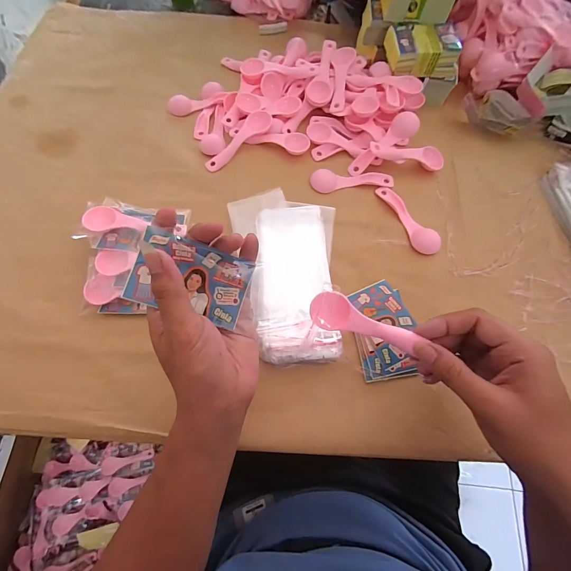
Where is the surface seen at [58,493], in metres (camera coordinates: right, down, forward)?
(-0.520, 0.475, 0.709)

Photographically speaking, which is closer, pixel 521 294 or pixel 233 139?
pixel 521 294

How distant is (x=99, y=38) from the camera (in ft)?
1.739

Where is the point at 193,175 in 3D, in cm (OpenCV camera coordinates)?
(-12.6, -15.0, 42.2)

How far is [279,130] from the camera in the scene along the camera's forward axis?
0.435m

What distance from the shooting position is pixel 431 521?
1.522 ft

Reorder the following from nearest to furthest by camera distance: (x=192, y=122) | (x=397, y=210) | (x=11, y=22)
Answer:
(x=397, y=210) → (x=192, y=122) → (x=11, y=22)

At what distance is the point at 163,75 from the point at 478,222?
1.731 ft

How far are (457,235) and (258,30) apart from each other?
0.485 meters

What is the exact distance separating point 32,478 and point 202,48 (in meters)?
1.072

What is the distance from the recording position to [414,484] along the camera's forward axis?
48.2 centimetres

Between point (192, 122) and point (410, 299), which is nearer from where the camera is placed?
point (410, 299)

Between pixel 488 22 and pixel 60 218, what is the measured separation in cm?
68.1

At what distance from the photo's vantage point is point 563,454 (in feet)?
0.705

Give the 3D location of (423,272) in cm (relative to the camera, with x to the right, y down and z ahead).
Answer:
(17.0, -1.7, 38.3)

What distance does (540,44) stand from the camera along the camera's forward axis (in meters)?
0.459

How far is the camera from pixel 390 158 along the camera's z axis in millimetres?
417

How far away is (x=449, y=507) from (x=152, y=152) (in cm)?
69.6

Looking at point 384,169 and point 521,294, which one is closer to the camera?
point 521,294

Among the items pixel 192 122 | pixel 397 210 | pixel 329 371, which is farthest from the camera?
pixel 192 122

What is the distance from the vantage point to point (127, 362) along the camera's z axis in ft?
1.114

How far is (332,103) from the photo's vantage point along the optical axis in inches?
17.53

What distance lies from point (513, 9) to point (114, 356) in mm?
703
